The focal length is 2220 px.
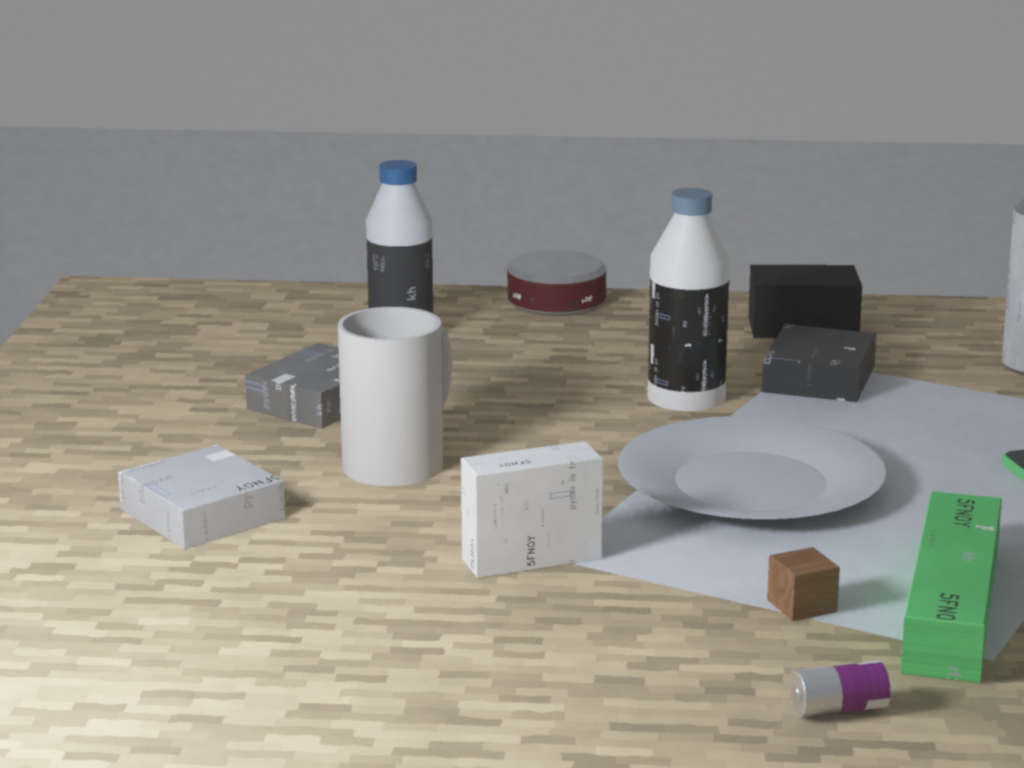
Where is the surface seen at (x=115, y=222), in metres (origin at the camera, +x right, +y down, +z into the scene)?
(-0.956, -0.389, 5.344)

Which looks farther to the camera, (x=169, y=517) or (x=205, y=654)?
(x=169, y=517)

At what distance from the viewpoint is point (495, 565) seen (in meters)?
1.394

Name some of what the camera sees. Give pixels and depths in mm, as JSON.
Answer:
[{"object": "bottle", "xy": [399, 241], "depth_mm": 1760}, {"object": "block", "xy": [803, 583], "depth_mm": 1329}]

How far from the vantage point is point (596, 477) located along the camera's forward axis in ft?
4.583

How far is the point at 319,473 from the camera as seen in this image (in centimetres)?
155.3

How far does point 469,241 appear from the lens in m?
5.191

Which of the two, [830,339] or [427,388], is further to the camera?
[830,339]

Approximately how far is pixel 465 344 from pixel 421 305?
5.1 cm

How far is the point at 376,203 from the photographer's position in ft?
5.798

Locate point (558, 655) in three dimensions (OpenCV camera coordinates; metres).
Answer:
(0.027, 0.159, 1.296)

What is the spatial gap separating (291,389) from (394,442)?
14.7 centimetres

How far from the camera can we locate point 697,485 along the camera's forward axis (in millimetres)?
1521

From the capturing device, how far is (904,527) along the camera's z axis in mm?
1464

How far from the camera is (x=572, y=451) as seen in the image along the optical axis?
4.602ft

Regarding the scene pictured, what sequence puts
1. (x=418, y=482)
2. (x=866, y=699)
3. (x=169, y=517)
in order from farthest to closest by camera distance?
(x=418, y=482)
(x=169, y=517)
(x=866, y=699)

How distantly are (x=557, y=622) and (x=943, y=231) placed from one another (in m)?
4.082

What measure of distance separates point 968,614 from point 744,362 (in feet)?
1.740
